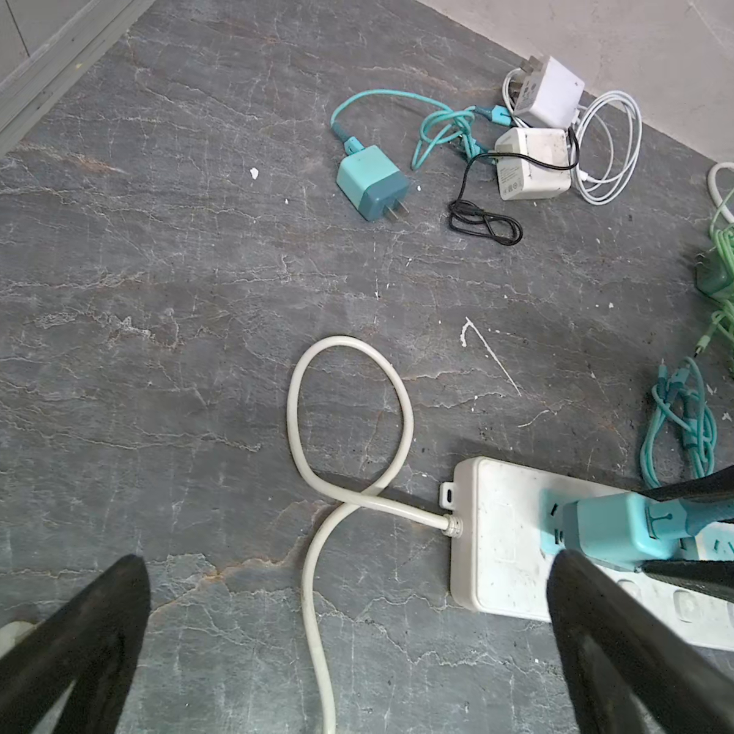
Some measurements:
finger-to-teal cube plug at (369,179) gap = 28.5 cm
